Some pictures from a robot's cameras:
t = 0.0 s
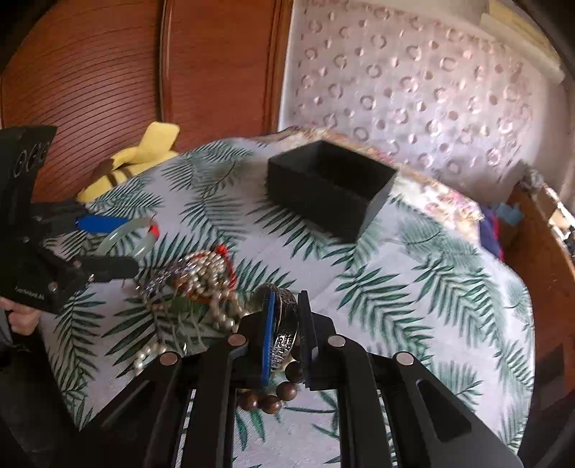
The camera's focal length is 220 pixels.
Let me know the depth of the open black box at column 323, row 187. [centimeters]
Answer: About 21.5 cm
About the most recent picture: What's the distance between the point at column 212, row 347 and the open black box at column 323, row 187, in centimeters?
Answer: About 18.2 cm
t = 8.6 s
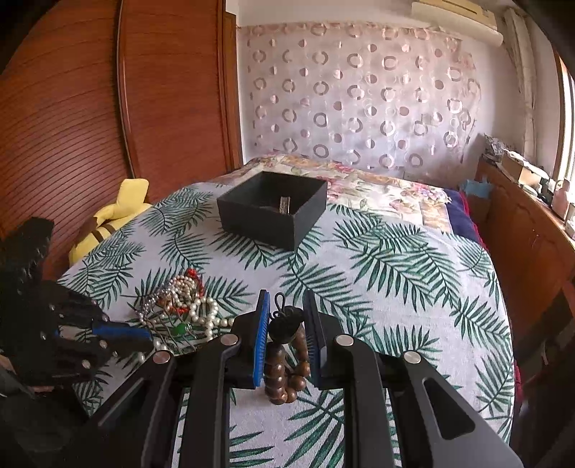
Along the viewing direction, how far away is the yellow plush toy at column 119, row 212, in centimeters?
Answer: About 56.3 cm
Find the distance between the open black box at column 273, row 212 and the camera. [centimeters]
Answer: About 27.3 cm
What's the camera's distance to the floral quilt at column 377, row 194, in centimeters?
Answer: About 110.1 cm
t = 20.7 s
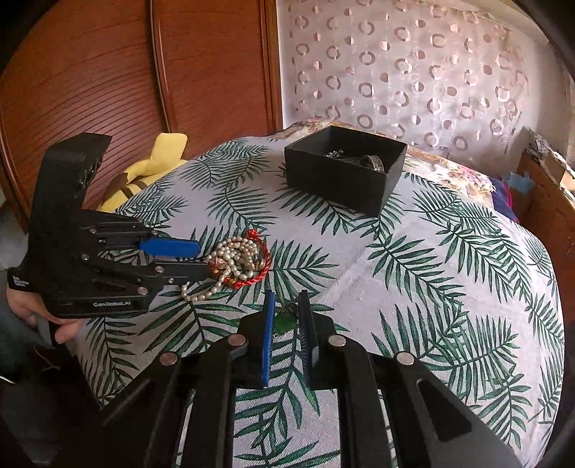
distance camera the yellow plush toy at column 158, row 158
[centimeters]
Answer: About 54.5 cm
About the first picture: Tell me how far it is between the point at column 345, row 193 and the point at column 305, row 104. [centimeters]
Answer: About 222.5 cm
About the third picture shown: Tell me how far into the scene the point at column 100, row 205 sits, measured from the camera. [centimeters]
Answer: About 44.4 cm
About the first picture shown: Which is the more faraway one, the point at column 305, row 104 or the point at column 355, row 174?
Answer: The point at column 305, row 104
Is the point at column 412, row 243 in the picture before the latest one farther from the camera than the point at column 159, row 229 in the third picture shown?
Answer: Yes
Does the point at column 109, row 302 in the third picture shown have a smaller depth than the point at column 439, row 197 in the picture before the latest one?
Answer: Yes
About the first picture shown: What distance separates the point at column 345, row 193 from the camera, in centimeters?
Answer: About 20.1 cm
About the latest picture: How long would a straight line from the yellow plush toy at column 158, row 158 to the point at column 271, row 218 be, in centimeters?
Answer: About 52.2 cm
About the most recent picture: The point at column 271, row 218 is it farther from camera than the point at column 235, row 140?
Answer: No
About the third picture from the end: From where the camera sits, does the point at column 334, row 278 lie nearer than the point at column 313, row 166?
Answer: Yes
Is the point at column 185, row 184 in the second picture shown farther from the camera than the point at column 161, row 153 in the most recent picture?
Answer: Yes
